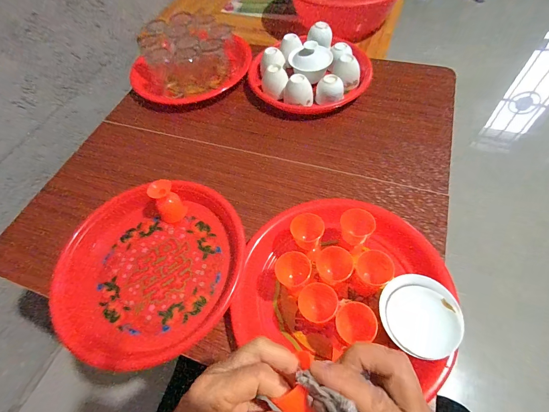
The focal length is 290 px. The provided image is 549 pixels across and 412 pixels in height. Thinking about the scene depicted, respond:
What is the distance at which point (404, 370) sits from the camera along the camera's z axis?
18.9 cm

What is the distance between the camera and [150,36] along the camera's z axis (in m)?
0.616

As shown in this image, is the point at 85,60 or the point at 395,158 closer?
the point at 395,158

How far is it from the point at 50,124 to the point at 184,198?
49.7cm

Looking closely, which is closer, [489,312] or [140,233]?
[140,233]

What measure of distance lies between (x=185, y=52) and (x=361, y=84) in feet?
1.125

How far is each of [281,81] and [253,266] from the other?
1.198ft

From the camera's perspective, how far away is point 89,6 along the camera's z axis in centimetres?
71.2

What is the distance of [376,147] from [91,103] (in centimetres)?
72.4

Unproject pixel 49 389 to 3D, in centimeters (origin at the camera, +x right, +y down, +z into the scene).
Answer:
(-69.0, 56.4, 90.3)

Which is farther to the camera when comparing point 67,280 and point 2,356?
point 2,356

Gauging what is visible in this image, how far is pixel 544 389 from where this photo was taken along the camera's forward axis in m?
0.657

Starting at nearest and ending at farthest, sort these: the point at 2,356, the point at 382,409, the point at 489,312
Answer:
1. the point at 382,409
2. the point at 2,356
3. the point at 489,312

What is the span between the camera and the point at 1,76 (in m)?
0.597

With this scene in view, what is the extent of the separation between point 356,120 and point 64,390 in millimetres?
1178

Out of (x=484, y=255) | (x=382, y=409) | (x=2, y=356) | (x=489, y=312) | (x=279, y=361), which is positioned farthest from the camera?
(x=484, y=255)

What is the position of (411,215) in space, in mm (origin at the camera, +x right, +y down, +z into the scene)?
(199, 14, 427)

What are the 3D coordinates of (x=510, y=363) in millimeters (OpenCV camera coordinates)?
(604, 403, 752)

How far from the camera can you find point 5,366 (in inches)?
29.33

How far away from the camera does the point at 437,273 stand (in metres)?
0.363

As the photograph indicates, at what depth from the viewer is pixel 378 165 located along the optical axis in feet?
1.615

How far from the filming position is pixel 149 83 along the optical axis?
0.628 meters

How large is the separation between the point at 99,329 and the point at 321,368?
1.023 feet
